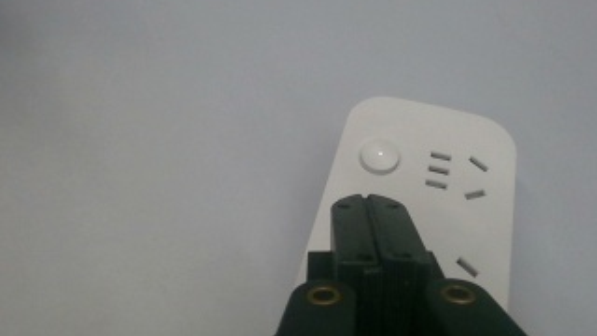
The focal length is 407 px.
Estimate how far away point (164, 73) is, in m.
0.219
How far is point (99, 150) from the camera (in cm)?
19.4
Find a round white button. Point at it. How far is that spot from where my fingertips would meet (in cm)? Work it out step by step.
Where the fingertips would meet: at (352, 226), depth ≈ 11.2 cm
Round white button: at (379, 156), depth ≈ 15.4 cm
Forward = object depth - fingertip depth = 15.4 - 11.2 = 4.2 cm
Right of the fingertips ≈ 1.4 cm
Down from the fingertips ≈ -2.4 cm
Total distance = sqrt(forward^2 + right^2 + down^2) = sqrt(4.2^2 + 1.4^2 + (-2.4)^2) = 5.0 cm
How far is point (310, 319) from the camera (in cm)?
6.4
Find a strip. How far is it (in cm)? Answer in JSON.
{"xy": [486, 211], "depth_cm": 14.4}
